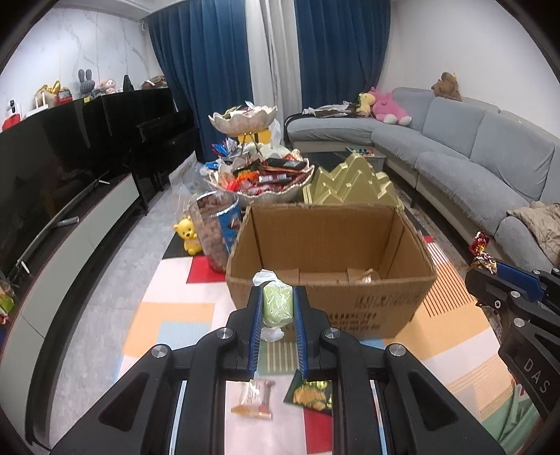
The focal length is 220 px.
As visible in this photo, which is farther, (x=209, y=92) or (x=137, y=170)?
(x=209, y=92)

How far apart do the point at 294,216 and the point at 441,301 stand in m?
0.32

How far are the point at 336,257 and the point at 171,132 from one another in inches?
81.33

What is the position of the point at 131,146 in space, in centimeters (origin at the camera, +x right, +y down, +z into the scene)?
(-111.2, -69.6, 126.1)

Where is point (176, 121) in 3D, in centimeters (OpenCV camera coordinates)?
(-104.2, -119.9, 181.6)

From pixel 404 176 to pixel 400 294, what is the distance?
1427 millimetres

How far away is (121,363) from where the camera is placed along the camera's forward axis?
0.857 ft

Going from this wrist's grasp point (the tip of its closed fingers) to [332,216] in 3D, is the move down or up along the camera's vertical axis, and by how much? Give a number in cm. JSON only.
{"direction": "up", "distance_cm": 6.7}

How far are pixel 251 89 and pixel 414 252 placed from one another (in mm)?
2495

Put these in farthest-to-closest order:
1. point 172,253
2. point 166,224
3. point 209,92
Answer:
point 209,92, point 166,224, point 172,253

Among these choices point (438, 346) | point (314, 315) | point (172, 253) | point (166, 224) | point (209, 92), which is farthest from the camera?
point (209, 92)

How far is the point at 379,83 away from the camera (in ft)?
6.63

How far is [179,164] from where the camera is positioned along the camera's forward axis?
184.7 centimetres

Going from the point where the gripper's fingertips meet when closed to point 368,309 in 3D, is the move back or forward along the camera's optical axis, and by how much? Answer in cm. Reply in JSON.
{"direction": "forward", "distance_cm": 8.7}

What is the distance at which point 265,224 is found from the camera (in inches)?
13.26

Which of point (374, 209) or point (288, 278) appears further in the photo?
point (288, 278)

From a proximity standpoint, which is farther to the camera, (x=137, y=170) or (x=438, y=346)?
(x=137, y=170)

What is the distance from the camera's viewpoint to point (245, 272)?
288 mm

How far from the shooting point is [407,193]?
4.575 ft

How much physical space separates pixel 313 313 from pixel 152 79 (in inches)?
112.87

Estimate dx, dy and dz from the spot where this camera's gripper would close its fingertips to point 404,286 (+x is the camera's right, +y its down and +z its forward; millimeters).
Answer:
(130, 14, 57)

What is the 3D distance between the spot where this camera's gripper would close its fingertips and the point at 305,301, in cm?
3.6

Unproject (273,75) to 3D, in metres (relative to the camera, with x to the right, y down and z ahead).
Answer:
(-0.044, -1.842, 1.941)

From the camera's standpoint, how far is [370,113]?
6.557 ft

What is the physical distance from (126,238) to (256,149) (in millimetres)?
1202

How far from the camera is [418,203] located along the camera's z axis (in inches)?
50.03

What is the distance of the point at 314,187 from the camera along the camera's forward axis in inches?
16.31
